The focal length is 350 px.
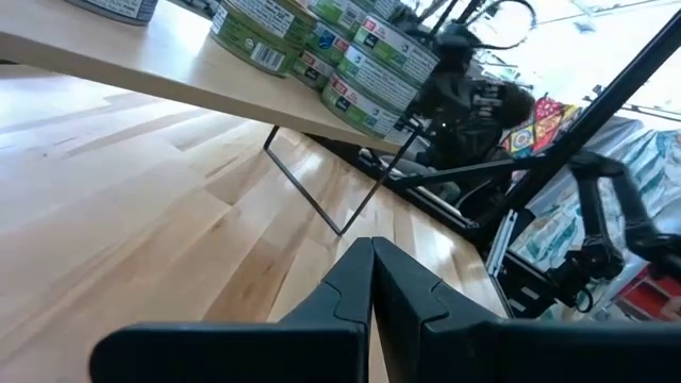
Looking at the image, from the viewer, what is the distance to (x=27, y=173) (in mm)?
266

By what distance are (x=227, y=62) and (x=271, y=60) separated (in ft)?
0.16

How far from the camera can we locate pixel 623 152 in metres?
2.94

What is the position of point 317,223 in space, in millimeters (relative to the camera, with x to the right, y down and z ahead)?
(-33, 39, 459)

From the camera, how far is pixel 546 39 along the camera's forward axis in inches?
140.22

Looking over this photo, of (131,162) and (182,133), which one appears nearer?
(131,162)

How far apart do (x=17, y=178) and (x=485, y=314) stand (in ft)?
1.11

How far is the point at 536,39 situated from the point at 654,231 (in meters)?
3.68

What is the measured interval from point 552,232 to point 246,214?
133.84 inches

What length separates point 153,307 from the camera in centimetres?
23.8

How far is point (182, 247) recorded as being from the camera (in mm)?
296

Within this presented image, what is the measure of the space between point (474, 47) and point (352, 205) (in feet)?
0.97

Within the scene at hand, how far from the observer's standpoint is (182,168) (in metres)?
0.39

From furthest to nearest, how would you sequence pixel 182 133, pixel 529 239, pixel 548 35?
1. pixel 548 35
2. pixel 529 239
3. pixel 182 133

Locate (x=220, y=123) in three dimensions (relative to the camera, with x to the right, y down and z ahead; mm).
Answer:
(-190, -110, 535)

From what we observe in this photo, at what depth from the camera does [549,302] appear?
795 millimetres

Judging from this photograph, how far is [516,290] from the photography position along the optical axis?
31.42 inches

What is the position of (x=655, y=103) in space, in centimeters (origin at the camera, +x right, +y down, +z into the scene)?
(270.8, -78.5, 295.1)

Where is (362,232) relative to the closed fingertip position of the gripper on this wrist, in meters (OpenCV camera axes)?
(0.019, 0.037, 0.402)

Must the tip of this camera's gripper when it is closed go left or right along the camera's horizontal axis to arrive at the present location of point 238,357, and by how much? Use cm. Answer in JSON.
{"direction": "left", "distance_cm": 2.1}

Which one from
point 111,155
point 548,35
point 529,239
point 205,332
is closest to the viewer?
point 205,332

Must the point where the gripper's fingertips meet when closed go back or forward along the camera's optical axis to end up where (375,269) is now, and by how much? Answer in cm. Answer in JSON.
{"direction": "back", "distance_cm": 2.5}

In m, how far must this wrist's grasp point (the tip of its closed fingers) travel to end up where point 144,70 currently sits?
0.15

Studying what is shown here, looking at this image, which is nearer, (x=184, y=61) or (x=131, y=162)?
(x=184, y=61)

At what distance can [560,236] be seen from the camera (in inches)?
117.28

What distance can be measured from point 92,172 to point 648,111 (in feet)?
13.16

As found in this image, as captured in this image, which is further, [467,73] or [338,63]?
[467,73]
